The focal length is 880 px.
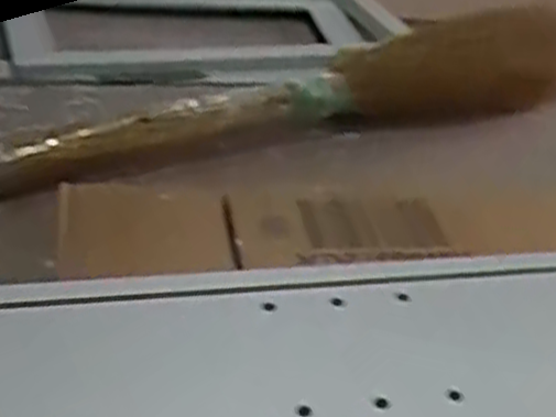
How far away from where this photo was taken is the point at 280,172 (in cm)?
66.8

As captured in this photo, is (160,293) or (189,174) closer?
(160,293)

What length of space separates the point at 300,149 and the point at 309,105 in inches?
2.05

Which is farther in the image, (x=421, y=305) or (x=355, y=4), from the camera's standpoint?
(x=355, y=4)

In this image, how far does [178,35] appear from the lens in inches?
29.25

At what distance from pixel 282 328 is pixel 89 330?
3.43 inches

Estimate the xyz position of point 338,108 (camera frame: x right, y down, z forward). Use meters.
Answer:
(0.052, -0.086, 0.755)

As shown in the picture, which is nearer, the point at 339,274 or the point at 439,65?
the point at 339,274

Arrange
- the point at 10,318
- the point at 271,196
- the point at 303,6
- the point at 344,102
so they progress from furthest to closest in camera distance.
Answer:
the point at 303,6, the point at 344,102, the point at 271,196, the point at 10,318

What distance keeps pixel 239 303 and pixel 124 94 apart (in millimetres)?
342

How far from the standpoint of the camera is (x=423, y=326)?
0.42 meters

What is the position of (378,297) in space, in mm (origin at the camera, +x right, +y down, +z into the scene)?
(47, 41, 409)

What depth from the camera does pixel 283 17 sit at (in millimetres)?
956

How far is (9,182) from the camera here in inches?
23.41

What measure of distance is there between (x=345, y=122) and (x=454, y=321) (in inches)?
14.79

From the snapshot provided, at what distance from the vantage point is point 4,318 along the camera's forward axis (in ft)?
1.24

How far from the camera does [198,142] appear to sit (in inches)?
25.54

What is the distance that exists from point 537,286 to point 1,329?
0.824 feet

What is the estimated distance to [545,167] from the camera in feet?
2.40

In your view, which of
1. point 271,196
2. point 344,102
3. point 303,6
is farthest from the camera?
point 303,6

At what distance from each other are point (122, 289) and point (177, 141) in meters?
0.27

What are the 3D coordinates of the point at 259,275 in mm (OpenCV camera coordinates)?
(-8, 30, 397)

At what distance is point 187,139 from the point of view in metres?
0.64
